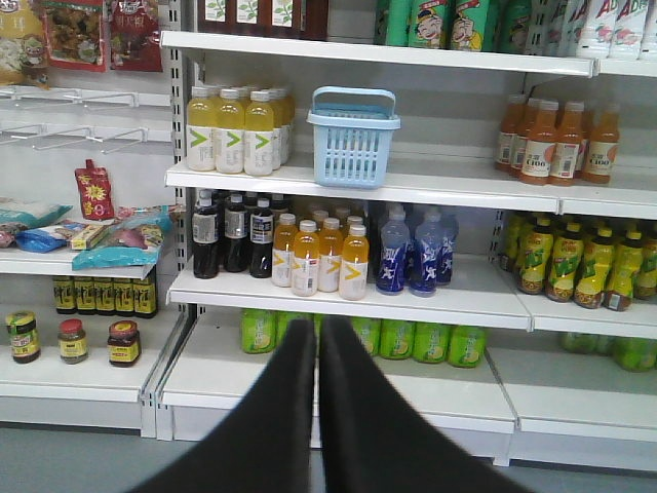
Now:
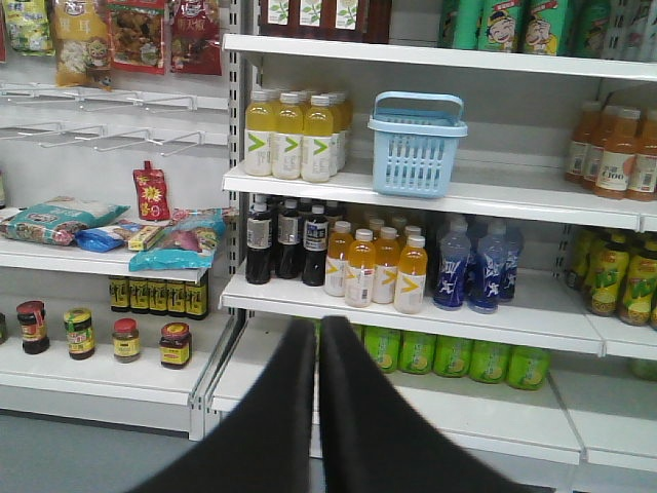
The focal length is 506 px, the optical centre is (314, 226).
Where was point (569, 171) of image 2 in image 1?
[498, 160]
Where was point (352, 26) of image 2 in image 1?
[288, 23]
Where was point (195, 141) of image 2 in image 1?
[138, 138]
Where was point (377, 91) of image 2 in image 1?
[315, 87]
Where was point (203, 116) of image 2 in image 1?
[146, 113]
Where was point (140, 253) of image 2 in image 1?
[83, 252]
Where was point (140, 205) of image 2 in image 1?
[83, 205]
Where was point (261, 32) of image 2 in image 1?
[200, 29]
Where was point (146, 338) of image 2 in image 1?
[93, 338]
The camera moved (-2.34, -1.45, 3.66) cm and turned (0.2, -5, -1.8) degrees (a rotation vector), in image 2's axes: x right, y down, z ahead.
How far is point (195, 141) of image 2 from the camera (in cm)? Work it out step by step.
Match in image 1: (138, 138)
Lens distortion: small
With the camera's turn undone = (138, 138) rotated by (-0.2, 5, 1.8) degrees = (189, 137)
Shift in x = 189 - 195 = -6 px, too small to triangulate
Depth by eye ≈ 144.0 cm
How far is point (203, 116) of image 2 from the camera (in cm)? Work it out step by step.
Match in image 1: (146, 113)
Lens distortion: small
With the camera's turn undone = (146, 113) rotated by (-0.2, 5, 1.8) degrees = (197, 113)
Shift in x = 197 - 203 = -6 px, too small to triangulate
Depth by eye ≈ 142.3 cm
